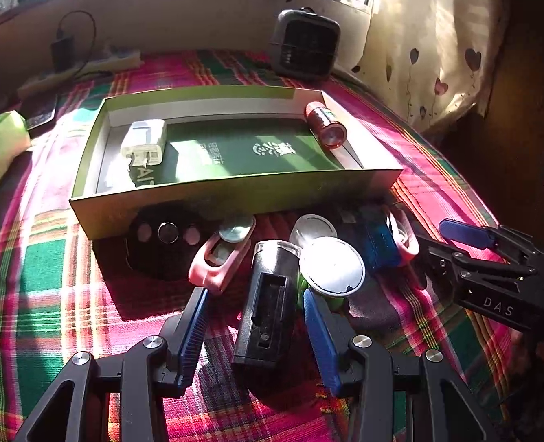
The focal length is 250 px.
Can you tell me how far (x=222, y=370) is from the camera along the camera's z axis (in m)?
0.102

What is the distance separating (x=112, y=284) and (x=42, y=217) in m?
0.089

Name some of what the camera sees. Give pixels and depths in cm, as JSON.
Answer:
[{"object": "white charger", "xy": [144, 141], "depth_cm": 16.3}, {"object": "red bottle", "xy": [327, 125], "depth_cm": 22.0}, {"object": "box", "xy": [231, 192], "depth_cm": 14.1}, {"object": "black block", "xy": [268, 302], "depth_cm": 10.8}]

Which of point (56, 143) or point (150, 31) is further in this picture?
point (150, 31)

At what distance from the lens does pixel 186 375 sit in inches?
2.68

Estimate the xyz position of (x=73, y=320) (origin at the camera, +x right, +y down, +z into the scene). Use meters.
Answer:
(-0.104, 0.052, 0.094)

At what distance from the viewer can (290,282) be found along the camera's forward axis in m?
0.116

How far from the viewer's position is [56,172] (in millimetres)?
154

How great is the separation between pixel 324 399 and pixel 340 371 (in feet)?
0.172

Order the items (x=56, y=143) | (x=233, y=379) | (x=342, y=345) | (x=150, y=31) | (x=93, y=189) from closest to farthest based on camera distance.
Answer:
1. (x=342, y=345)
2. (x=233, y=379)
3. (x=93, y=189)
4. (x=56, y=143)
5. (x=150, y=31)

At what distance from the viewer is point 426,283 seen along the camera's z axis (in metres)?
0.161

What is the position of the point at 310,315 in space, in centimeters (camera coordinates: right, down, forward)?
(1.7, 4.1, 10.3)

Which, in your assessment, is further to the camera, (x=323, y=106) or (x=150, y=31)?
(x=150, y=31)

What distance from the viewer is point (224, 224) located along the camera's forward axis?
5.18 inches

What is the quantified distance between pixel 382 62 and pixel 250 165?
1.939 ft

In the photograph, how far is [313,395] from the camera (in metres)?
0.101

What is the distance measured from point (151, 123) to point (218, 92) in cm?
8.2

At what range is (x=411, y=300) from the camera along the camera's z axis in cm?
14.8
